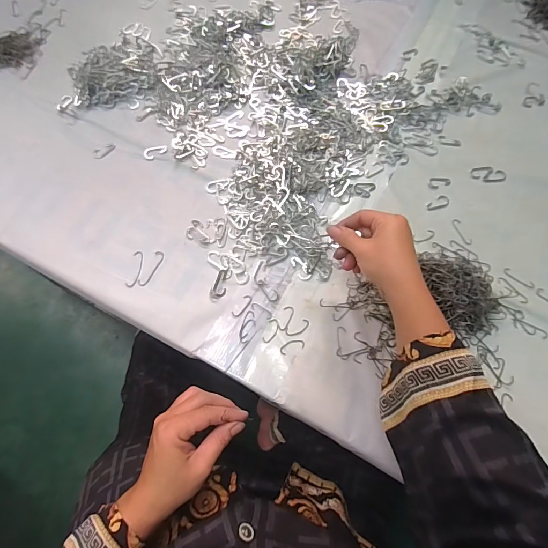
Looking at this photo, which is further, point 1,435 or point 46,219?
point 1,435

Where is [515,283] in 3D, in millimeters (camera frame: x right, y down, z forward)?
(322, 13, 495)

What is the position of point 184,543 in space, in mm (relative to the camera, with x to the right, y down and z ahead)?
(-78, 233, 291)

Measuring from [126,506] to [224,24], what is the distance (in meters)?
0.730

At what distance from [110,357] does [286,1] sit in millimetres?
1155

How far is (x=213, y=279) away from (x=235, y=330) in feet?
0.246

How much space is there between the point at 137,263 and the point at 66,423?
993 millimetres

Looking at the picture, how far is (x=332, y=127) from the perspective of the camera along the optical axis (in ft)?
1.822

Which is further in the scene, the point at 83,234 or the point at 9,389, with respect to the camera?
the point at 9,389

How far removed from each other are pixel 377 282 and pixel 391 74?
0.455 meters

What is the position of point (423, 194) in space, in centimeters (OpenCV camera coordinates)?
(22.2, -12.0, 53.7)

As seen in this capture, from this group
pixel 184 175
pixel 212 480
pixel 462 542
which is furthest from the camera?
pixel 184 175

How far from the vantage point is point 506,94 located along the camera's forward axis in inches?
24.47

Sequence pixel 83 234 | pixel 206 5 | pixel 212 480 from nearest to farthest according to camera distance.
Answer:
pixel 212 480 < pixel 83 234 < pixel 206 5

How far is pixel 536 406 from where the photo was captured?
17.43 inches

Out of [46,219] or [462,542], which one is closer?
[462,542]

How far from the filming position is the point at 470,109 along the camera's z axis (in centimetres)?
60.7

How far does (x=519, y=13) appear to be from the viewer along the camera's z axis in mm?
713

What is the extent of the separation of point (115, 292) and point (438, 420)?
1.254ft

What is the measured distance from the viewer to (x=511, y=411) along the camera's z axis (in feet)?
1.433

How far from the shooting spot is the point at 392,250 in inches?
13.85

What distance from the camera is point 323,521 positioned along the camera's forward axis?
39.3cm

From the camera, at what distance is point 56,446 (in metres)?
1.088
